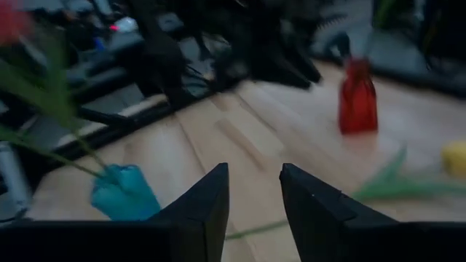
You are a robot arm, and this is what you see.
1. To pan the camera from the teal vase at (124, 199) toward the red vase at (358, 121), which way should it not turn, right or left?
Left.
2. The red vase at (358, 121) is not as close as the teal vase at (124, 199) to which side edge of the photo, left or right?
Left.
